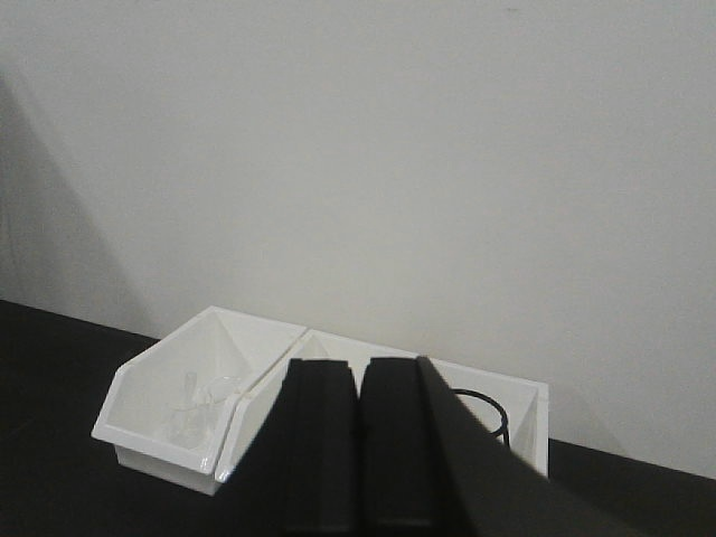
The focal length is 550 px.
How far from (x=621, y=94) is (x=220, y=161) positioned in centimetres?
51.5

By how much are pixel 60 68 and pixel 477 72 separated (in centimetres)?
61.8

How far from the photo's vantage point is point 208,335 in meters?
0.772

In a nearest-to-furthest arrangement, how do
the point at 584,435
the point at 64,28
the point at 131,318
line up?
the point at 584,435
the point at 64,28
the point at 131,318

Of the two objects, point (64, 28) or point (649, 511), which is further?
point (64, 28)

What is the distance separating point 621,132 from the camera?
0.604 m

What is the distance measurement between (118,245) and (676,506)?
2.801 ft

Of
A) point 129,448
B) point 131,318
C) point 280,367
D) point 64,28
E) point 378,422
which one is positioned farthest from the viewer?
point 131,318

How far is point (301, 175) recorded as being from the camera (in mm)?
751

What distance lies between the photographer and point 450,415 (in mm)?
93

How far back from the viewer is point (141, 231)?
87.8cm

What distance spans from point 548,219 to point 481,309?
0.473 feet

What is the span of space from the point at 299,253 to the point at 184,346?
19.8 cm

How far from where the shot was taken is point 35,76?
85.8 centimetres

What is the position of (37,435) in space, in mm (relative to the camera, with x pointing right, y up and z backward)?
(-393, -228, -690)

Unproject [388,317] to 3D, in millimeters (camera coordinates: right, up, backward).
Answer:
(46, -92, -771)

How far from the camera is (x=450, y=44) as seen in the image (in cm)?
63.6

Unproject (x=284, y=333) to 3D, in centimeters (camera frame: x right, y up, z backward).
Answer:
(-9.8, -11.4, -76.5)

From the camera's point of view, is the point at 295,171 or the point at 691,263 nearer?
the point at 691,263

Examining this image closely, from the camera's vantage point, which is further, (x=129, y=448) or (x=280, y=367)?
(x=280, y=367)

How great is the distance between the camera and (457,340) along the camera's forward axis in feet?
2.445

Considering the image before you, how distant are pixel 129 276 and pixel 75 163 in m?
0.197

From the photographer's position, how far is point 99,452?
26.31 inches
